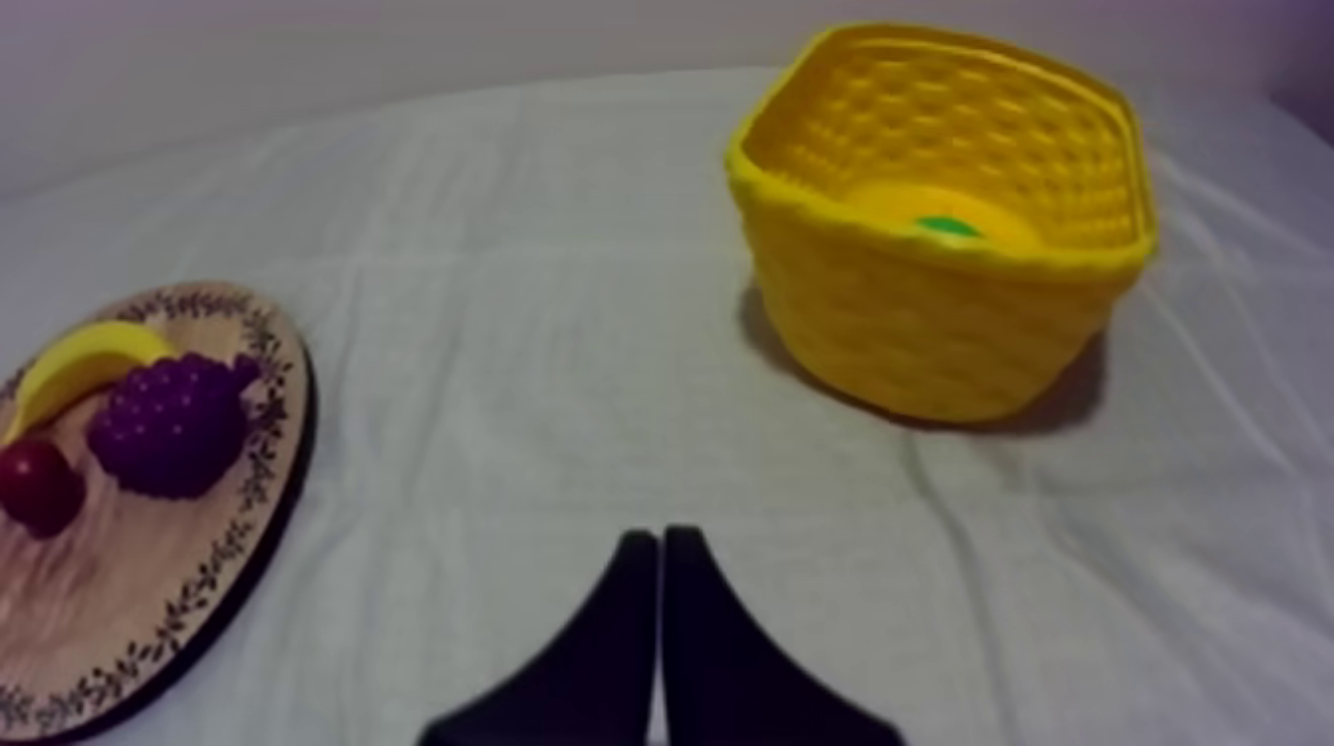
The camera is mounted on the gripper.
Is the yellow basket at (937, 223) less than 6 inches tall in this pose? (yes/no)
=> Yes.
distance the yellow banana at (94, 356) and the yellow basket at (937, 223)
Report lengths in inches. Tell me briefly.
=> roughly 18.3 inches
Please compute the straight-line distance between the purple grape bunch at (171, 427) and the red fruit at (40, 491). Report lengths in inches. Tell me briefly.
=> Somewhere around 4.3 inches.
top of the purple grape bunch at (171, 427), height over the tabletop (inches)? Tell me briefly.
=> Its top is 2.0 inches up.
